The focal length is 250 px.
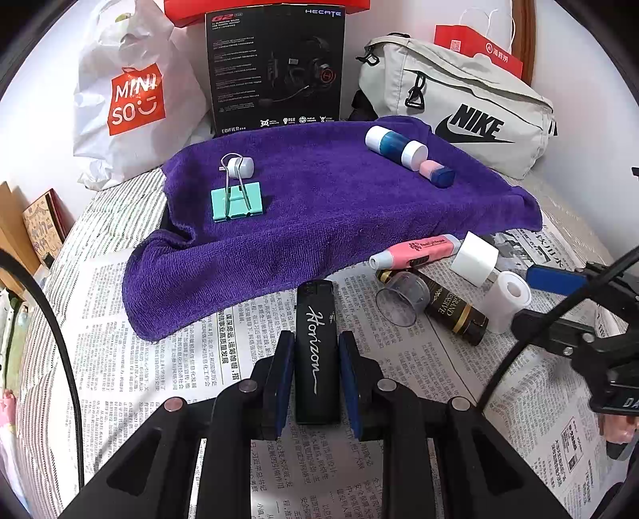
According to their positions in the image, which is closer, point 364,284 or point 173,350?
point 173,350

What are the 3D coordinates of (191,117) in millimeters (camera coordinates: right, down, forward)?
(-185, -237, 272)

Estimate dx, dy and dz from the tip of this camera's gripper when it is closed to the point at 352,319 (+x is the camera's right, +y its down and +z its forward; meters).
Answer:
(0.021, -0.011, 0.007)

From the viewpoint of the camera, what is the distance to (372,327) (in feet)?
0.440

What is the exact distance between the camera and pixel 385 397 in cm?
7.2

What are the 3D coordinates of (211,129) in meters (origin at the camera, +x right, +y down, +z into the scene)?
(-0.172, -0.244, 0.324)

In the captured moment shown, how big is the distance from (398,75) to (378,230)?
1.046 ft

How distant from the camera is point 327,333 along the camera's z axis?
0.120 meters

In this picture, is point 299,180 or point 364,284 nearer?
point 364,284

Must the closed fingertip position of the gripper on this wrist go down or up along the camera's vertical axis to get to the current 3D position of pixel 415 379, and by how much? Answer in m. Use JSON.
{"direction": "down", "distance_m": 0.018}

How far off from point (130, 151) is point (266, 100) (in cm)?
22.0

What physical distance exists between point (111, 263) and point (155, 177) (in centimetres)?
17.5

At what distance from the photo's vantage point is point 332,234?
13.6cm

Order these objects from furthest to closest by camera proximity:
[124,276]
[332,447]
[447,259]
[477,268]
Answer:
[447,259]
[477,268]
[124,276]
[332,447]

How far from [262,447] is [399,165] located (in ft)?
0.983

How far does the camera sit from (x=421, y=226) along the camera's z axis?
0.504ft

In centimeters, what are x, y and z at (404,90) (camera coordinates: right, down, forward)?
(13.5, -28.6, 27.5)

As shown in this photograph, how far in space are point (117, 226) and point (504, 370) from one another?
365 mm

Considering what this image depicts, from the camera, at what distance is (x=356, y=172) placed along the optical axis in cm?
24.2

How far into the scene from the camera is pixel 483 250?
142 millimetres

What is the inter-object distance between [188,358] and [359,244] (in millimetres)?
121

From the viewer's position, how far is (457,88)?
0.247 m

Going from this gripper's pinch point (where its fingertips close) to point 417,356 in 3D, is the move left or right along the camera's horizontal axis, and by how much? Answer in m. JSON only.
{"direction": "right", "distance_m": 0.056}

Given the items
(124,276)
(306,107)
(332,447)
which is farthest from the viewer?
(306,107)

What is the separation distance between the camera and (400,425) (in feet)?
0.194

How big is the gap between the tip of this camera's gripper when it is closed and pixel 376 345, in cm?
3.3

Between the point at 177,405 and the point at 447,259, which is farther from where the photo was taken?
the point at 447,259
